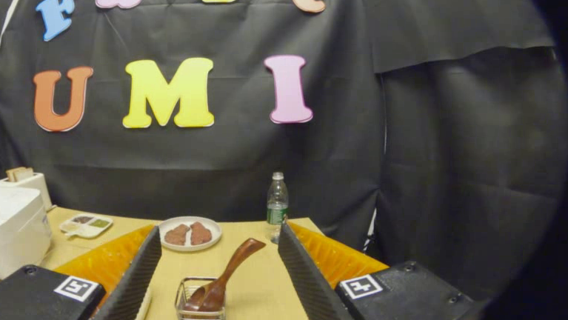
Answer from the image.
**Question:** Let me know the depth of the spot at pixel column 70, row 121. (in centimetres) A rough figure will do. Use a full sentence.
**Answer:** The camera is separated from the spot at pixel column 70, row 121 by 64 centimetres.

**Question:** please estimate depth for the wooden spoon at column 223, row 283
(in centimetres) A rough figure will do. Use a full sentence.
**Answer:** From the viewpoint of this photo, the wooden spoon at column 223, row 283 is 33 centimetres away.

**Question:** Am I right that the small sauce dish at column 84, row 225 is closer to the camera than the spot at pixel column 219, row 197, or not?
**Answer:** Yes

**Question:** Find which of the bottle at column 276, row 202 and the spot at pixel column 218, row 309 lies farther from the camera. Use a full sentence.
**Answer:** Between the spot at pixel column 218, row 309 and the bottle at column 276, row 202, the one that lies farther from the camera is the bottle at column 276, row 202.

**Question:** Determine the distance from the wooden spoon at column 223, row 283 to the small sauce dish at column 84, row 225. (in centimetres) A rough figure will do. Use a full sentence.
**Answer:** The 3D distance between the wooden spoon at column 223, row 283 and the small sauce dish at column 84, row 225 comes to 57 centimetres.

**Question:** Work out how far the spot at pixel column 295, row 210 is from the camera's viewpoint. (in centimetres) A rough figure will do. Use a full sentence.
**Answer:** The camera is separated from the spot at pixel column 295, row 210 by 100 centimetres.

